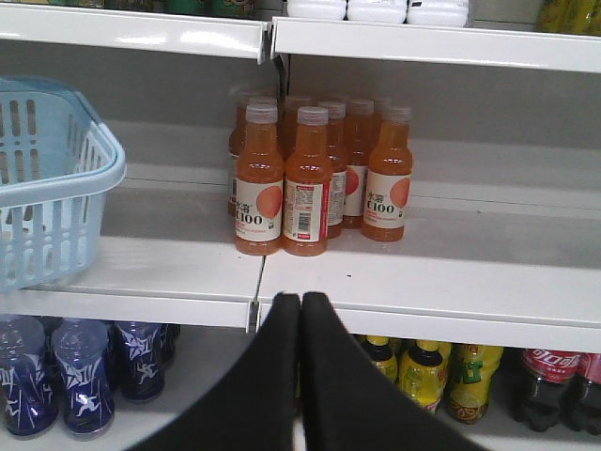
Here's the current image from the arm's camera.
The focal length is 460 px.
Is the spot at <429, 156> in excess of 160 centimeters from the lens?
No.
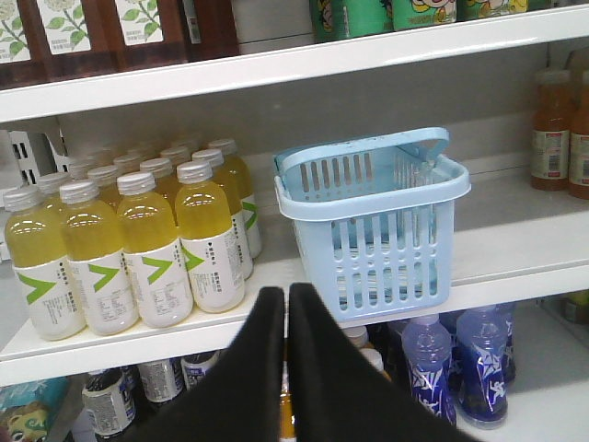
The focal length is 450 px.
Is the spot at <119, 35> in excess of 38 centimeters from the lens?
Yes.
